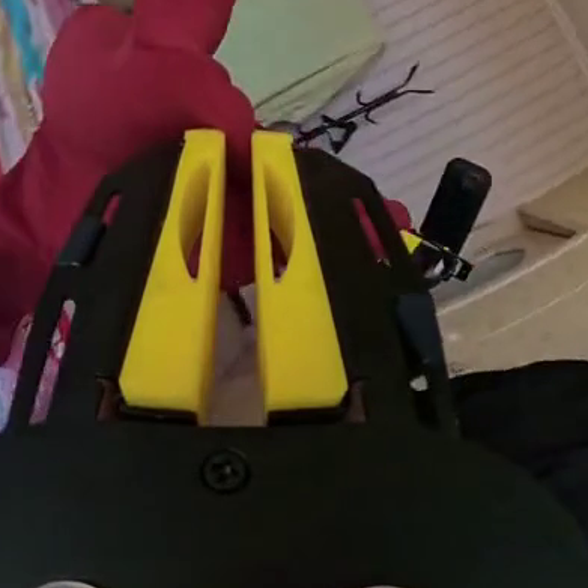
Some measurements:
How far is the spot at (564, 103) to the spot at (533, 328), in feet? 5.7 feet
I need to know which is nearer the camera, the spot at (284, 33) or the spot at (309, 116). The spot at (284, 33)
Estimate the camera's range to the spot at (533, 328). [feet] 4.6 feet
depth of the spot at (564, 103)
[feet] 7.2 feet
